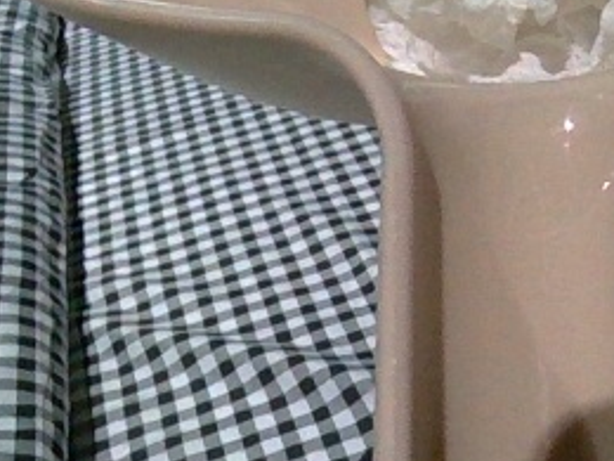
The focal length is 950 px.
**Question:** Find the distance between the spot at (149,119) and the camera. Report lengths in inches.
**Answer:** 35.7 in.

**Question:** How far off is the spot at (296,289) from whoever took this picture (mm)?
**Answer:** 645 mm.

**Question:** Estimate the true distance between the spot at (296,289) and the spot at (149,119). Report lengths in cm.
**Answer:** 32.8 cm.

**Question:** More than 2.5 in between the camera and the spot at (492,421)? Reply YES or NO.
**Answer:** YES.

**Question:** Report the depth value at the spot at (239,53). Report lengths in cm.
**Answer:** 10.2 cm.

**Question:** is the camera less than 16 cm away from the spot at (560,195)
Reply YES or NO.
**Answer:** YES.

